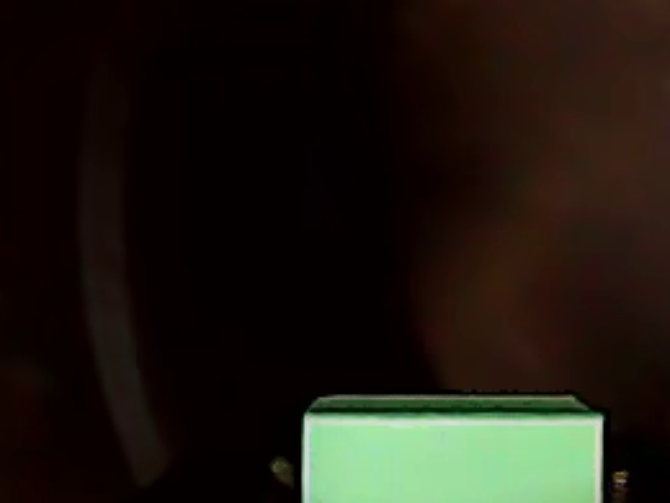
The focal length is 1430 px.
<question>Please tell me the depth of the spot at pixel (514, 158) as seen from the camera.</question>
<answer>19.1 centimeters</answer>
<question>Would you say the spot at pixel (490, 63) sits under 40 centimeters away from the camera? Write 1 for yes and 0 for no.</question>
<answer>1</answer>
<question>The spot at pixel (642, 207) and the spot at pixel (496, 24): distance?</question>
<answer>3.1 centimeters</answer>
